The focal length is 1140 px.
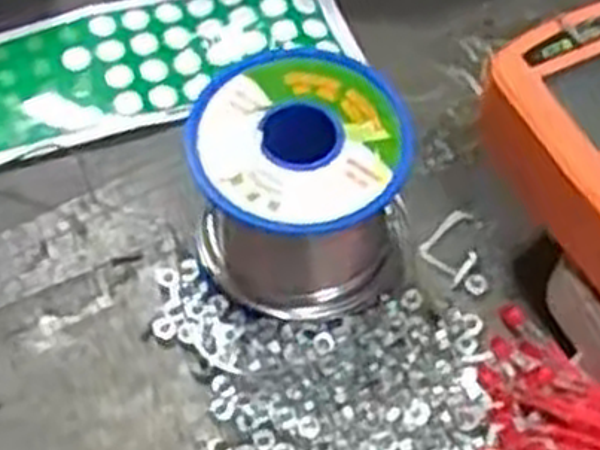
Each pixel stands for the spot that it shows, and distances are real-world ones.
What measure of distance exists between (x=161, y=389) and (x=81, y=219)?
2.80 inches

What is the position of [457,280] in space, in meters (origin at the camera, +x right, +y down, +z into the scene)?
(0.052, 0.018, 0.375)

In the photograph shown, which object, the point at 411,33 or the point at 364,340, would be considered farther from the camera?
the point at 411,33

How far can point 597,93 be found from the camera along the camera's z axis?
0.330m

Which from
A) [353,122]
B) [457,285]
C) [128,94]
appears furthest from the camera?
[128,94]

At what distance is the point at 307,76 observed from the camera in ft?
1.122

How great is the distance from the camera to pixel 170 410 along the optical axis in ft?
1.151

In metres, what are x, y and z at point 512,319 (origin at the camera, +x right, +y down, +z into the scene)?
(0.068, 0.030, 0.365)

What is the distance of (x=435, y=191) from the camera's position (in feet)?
1.318

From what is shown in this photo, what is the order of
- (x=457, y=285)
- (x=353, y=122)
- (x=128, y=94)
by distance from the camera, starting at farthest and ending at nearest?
1. (x=128, y=94)
2. (x=457, y=285)
3. (x=353, y=122)

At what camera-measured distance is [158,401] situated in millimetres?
352

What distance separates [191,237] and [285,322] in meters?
0.047

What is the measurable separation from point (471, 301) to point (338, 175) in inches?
2.94

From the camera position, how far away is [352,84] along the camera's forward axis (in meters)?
0.345

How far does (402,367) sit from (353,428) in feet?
0.082

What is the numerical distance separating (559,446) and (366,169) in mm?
97

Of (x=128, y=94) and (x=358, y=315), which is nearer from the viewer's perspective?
(x=358, y=315)

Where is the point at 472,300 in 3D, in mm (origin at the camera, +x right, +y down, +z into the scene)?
(56, 24, 371)

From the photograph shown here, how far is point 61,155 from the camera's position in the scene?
408 millimetres

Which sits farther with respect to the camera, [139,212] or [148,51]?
[148,51]

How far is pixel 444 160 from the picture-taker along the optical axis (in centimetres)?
40.8

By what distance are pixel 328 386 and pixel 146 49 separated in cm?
15.6

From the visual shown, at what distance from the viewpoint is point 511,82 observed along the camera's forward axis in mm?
330
